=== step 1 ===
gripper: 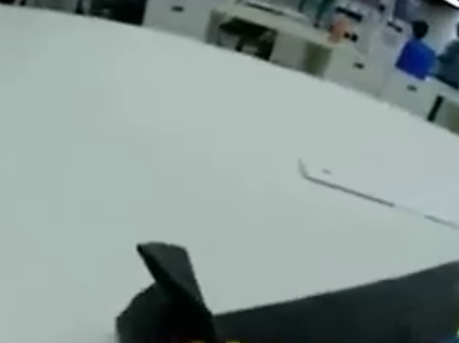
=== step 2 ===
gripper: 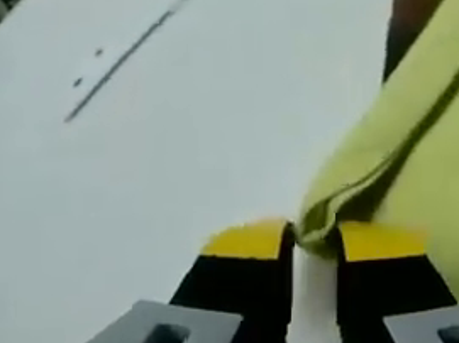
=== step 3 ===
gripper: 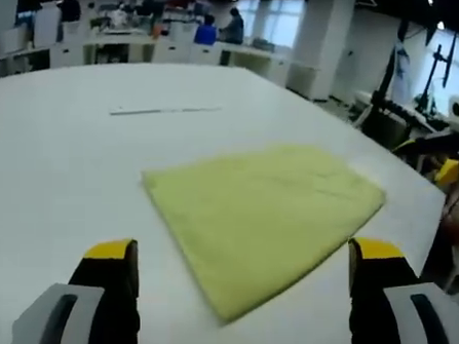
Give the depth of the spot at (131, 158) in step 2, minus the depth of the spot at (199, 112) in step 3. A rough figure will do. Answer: -30 cm
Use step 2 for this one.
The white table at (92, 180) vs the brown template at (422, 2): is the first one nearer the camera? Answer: no
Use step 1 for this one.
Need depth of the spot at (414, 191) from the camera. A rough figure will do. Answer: 50 cm
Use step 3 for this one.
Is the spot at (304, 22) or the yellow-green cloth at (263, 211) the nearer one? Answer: the yellow-green cloth at (263, 211)
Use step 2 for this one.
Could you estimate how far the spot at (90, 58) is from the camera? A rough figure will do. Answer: 31 cm
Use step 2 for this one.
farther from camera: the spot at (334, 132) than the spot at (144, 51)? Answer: no
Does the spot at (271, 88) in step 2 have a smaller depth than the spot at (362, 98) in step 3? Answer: yes
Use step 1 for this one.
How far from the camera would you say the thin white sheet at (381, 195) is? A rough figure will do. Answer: 45 cm
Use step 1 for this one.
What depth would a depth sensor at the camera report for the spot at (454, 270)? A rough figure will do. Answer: 34 cm
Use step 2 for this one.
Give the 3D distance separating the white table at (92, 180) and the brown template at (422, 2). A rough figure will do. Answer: 23 cm
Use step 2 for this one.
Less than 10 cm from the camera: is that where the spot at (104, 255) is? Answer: no
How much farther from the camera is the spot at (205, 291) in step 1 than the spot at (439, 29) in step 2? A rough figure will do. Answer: 11 cm
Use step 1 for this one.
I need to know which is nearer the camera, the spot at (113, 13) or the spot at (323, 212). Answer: the spot at (323, 212)
